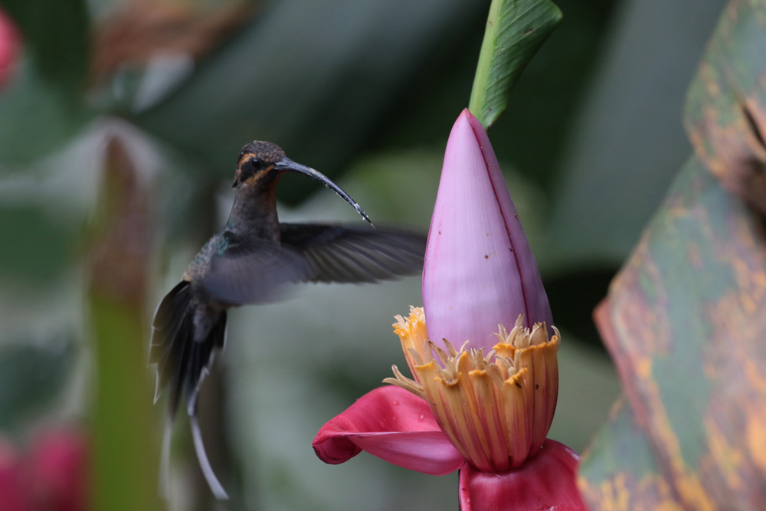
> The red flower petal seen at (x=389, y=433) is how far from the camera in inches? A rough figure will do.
About 15 in
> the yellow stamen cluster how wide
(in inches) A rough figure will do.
About 3 in
